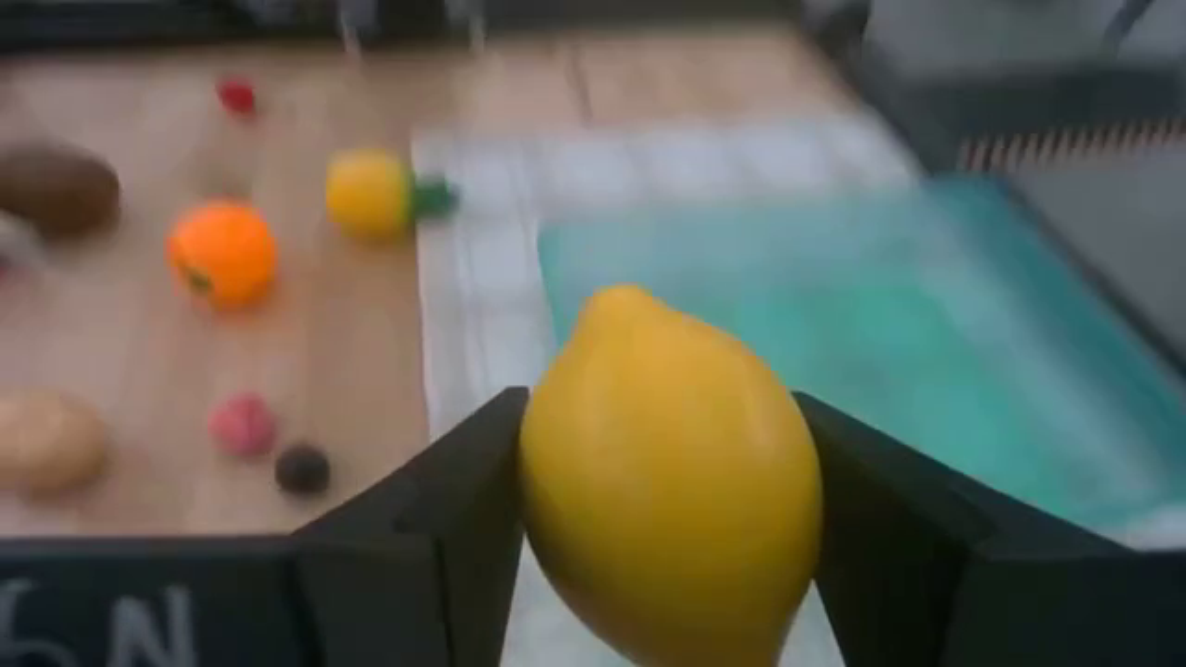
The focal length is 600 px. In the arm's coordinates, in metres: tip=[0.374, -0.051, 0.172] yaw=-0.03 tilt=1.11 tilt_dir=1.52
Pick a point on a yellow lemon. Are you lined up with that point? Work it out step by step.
Yellow lemon: pixel (673, 491)
Where the gripper would land, going straight down: (648, 429)
Error right in the image ≈ -0.001 m
Error up in the image ≈ -0.025 m
Image right, in the arm's axes = (cos(yaw), sin(yaw)) = (cos(-0.03), sin(-0.03)) = (1.000, -0.030)
Image up, in the arm's axes = (-sin(yaw), cos(yaw)) = (0.030, 1.000)
Move = error right · image right + error up · image up = -0.001 · (1.000, -0.030) + (-0.025) · (0.030, 1.000) = (-0.002, -0.025) m
Target = tip + move = (0.374, -0.051) + (-0.002, -0.025) = (0.372, -0.076) m
Length of the move = √((-0.002)² + (-0.025)²) = 0.025 m
Lined up (within 0.02 m)? 0.025 ≥ 0.02, so no
